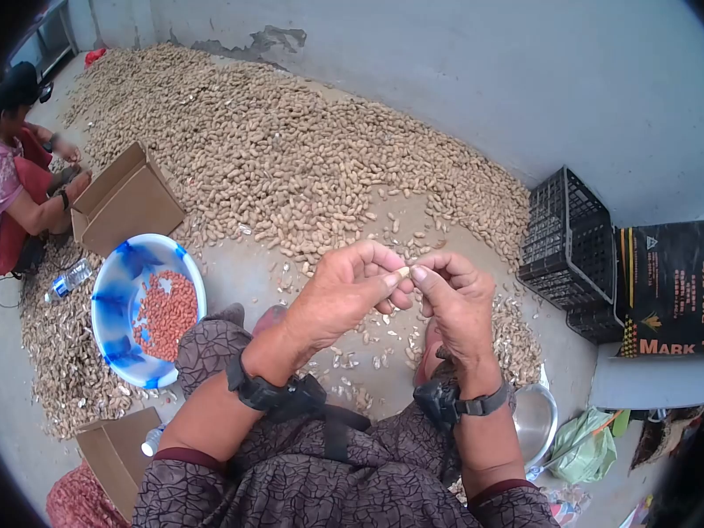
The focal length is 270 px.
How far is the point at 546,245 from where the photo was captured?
0.73 m

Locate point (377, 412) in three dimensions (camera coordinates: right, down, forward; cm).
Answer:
(6.4, 39.1, 63.7)

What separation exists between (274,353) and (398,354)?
1.830 feet

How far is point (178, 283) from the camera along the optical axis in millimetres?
613

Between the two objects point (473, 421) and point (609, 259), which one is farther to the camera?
point (609, 259)

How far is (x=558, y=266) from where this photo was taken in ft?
2.14

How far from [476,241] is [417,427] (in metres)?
0.67

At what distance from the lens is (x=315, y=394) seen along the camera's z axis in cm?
24.3

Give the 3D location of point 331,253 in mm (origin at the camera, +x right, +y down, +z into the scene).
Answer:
(-17, -9, 235)

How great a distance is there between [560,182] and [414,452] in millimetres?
949

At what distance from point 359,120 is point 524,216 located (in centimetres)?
70.7

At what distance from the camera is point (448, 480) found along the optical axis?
0.29 meters

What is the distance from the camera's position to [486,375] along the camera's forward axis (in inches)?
8.96

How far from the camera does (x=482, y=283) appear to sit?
0.23 metres

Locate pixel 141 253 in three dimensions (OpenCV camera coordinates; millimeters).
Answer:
(-542, -28, 541)

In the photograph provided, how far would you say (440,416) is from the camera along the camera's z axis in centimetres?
25.2

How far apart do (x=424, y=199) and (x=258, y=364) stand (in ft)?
2.53

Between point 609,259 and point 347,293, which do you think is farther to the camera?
point 609,259

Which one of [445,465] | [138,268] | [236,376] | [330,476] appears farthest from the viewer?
[138,268]

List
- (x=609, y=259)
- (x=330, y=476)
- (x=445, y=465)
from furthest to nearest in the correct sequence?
1. (x=609, y=259)
2. (x=445, y=465)
3. (x=330, y=476)

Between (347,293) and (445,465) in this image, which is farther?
(445,465)

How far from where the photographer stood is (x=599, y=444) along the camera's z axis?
0.47 metres

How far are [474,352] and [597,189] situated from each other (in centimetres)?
98.5
